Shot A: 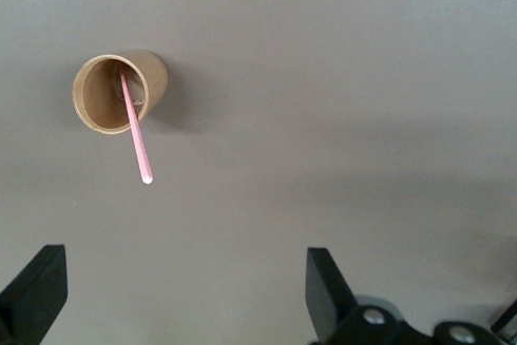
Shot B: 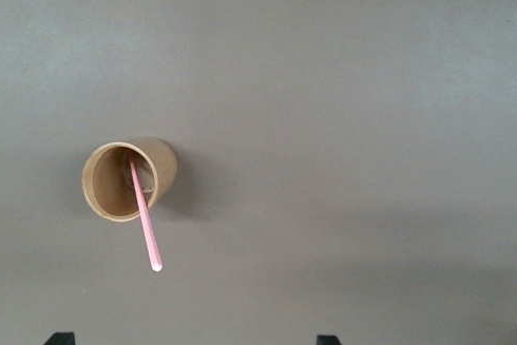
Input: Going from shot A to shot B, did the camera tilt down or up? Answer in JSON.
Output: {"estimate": "up"}
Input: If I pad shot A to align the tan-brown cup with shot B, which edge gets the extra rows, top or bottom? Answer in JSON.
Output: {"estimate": "top"}
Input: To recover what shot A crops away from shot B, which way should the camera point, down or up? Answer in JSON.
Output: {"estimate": "up"}
